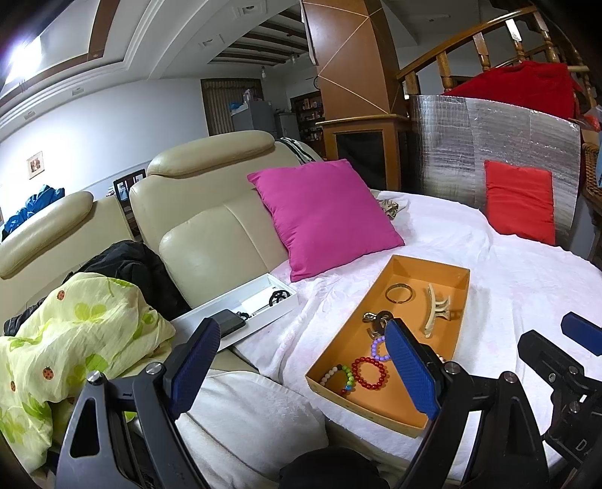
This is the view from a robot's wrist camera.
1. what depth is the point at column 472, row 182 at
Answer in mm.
about 924 mm
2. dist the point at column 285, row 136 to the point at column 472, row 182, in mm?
about 4406 mm
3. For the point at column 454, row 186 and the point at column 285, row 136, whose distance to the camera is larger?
the point at column 285, row 136
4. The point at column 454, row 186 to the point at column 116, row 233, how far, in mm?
about 1543 mm
